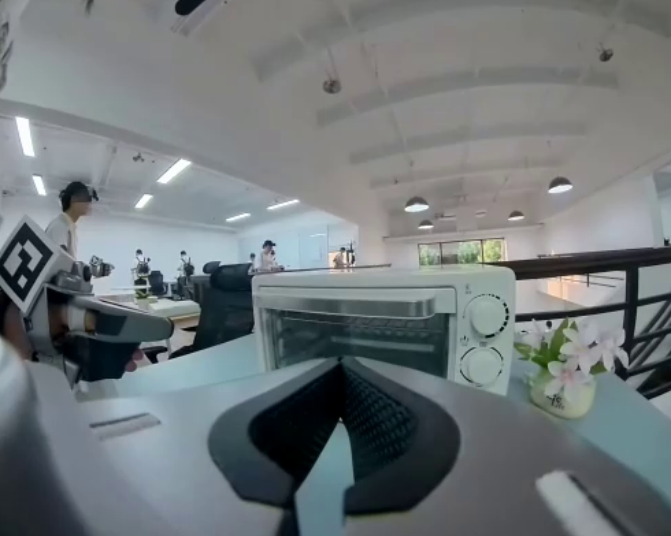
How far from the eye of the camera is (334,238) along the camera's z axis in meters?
5.383

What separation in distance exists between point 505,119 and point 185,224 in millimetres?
8197

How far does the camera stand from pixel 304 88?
2327mm

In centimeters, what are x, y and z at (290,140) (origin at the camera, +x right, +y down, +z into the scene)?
(-72.5, -202.0, 290.5)

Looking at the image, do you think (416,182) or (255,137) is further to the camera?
(416,182)

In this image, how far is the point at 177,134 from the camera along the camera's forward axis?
145.3 centimetres

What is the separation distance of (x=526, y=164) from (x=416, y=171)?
2709mm

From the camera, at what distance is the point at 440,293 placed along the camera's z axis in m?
0.232

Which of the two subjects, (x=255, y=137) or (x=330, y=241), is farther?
(x=330, y=241)

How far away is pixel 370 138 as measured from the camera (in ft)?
11.799

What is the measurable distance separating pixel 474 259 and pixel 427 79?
4.563m

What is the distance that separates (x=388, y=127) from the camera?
3284mm

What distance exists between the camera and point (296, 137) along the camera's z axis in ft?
9.818

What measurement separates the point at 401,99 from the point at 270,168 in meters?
2.303

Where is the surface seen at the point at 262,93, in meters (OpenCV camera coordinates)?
(-1.030, -2.358, 2.202)

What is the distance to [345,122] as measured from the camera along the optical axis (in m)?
3.177

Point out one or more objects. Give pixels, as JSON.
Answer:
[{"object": "vase", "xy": [559, 401]}, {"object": "toaster oven", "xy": [388, 316]}]

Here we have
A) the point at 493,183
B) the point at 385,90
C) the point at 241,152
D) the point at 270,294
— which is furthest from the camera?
the point at 493,183
